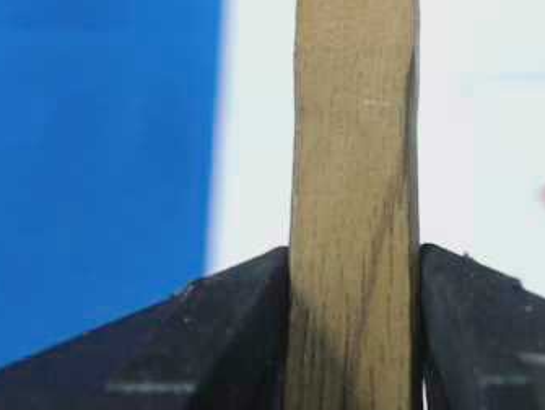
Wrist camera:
Prompt: checking depth order, point (106,8) or point (344,391) nearer the camera? Answer in a sentence.
Response: I'd say point (344,391).

Prompt: Distance of point (529,52) from the lens, in cm? Answer in a sentence.
Response: It's about 38.6 centimeters away.

Prompt: Does point (322,267) or point (57,319) sit farther from the camera? Answer in a sentence.
Response: Point (57,319), it's more distant.

Prompt: From this vantage point, how far off is point (469,82), in cm? Tell me briefly.
Response: Estimated at 37.6 centimeters.

Prompt: Would point (69,223) be more than 83 centimeters from the camera in this shot?
Response: No

Prompt: How far is point (69,223) to point (344,391), in cm? Tell me briefly.
Response: About 24.5 centimeters apart.

Prompt: how far away is point (57,319) from point (469,82)
(in cm) Tell me briefly.
Response: Estimated: 16.4 centimeters.

